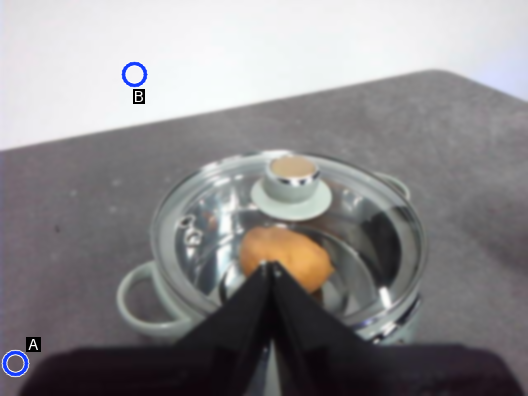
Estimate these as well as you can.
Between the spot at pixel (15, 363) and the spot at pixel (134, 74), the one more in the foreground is the spot at pixel (15, 363).
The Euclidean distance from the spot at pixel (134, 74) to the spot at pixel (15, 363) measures 535 mm.
